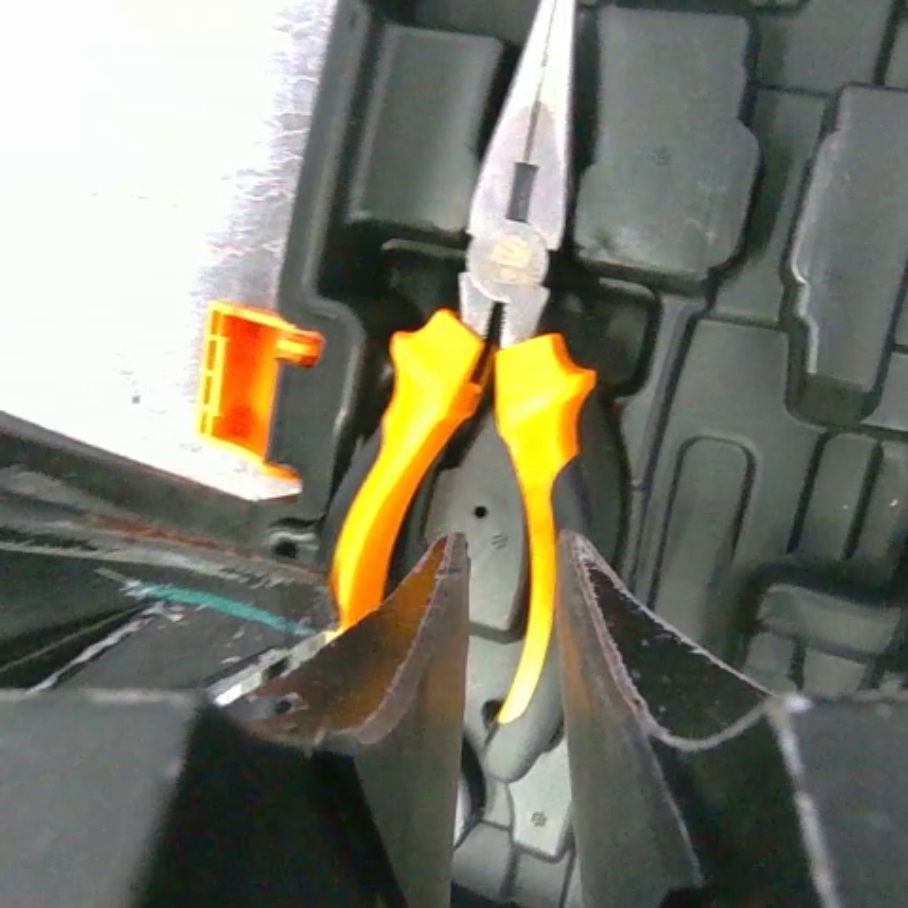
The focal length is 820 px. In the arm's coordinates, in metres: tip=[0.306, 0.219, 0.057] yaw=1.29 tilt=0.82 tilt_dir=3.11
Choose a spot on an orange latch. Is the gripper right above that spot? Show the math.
Orange latch: pixel (254, 341)
Where the gripper would land: (547, 524)
Offset right in the image ~ -0.078 m
Offset up in the image ~ 0.041 m
Image right, in the arm's axes = (cos(yaw), sin(yaw)) = (cos(1.29), sin(1.29)) = (0.277, 0.961)
Image up, in the arm's axes = (-sin(yaw), cos(yaw)) = (-0.961, 0.277)
Move = offset right * image right + offset up * image up = -0.078 * (0.277, 0.961) + 0.041 * (-0.961, 0.277) = (-0.061, -0.064) m
Target = tip + move = (0.306, 0.219) + (-0.061, -0.064) = (0.245, 0.155) m
Length of the move = sqrt((-0.061)**2 + (-0.064)**2) = 0.088 m
Lined up (within 0.02 m)? 0.088 >= 0.02, so no
